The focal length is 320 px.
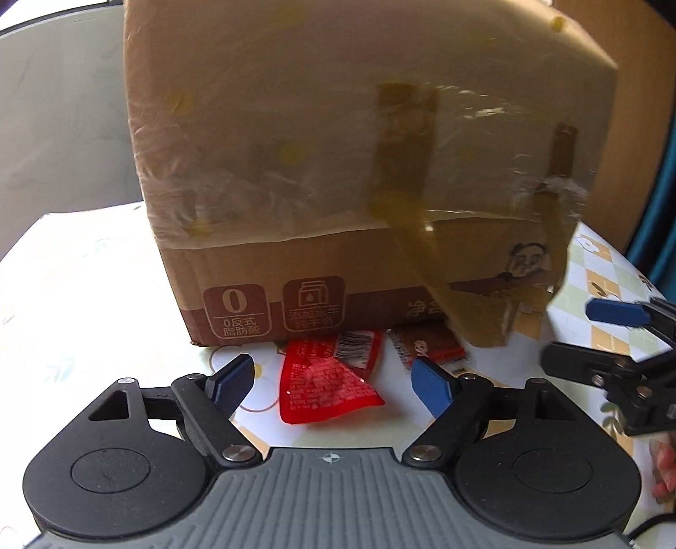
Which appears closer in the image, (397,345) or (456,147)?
(456,147)

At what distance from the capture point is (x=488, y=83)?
0.325 ft

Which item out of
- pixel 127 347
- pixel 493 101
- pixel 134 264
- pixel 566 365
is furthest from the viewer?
pixel 134 264

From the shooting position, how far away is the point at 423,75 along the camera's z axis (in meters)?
0.095

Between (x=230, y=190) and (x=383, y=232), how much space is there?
0.230ft

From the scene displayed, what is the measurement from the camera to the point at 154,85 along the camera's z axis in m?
0.082

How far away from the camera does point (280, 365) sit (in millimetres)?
172

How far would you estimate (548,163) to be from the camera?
0.429ft

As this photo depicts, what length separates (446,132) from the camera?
0.113m

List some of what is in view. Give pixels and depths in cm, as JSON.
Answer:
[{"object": "cardboard box", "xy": [338, 169], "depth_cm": 11.6}]

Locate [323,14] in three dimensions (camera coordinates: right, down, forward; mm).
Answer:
(-3, -89, 75)

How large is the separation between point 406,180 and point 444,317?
10.8 cm

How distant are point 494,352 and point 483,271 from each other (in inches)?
2.11

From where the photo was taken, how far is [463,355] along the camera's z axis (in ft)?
0.587

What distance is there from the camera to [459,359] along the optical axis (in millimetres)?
177

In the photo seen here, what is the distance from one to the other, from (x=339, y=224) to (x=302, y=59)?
0.227 feet

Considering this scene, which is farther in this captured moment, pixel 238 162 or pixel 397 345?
pixel 397 345

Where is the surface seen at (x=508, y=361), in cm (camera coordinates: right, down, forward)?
(11.3, 4.9, 17.4)
